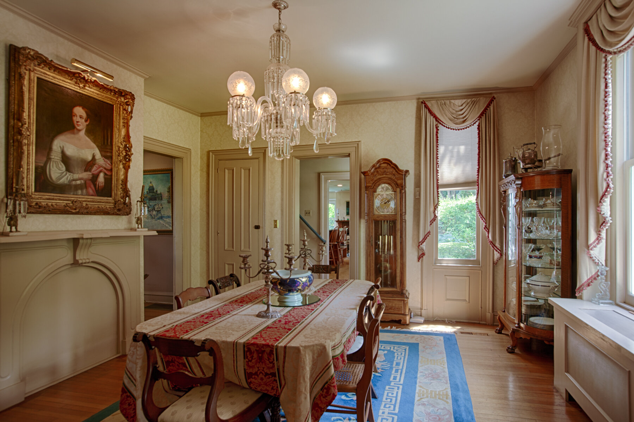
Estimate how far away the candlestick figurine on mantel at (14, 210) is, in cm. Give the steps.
Endpoints: (15, 186), (15, 235)
Actual span ≈ 35.7 cm
Span in pixels = 235 − 186 = 49 px
Focal length ≈ 360 px
Depth = focal length × actual span ÷ span in pixels = 360 × 35.7 ÷ 49 = 262.3 cm
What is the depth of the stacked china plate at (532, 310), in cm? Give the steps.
Endpoints: (526, 296), (526, 323)
Actual span ≈ 24.5 cm
Span in pixels = 323 − 296 = 27 px
Depth = focal length × actual span ÷ span in pixels = 360 × 24.5 ÷ 27 = 326.7 cm
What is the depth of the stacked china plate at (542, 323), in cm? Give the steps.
Endpoints: (528, 320), (553, 324)
Actual span ≈ 23.1 cm
Span in pixels = √((553 − 528)² + (324 − 320)²) = 25 px
Depth = focal length × actual span ÷ span in pixels = 360 × 23.1 ÷ 25 = 332.6 cm
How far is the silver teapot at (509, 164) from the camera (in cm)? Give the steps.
Endpoints: (509, 154), (509, 175)
Actual span ≈ 22.6 cm
Span in pixels = 175 − 154 = 21 px
Depth = focal length × actual span ÷ span in pixels = 360 × 22.6 ÷ 21 = 387.4 cm
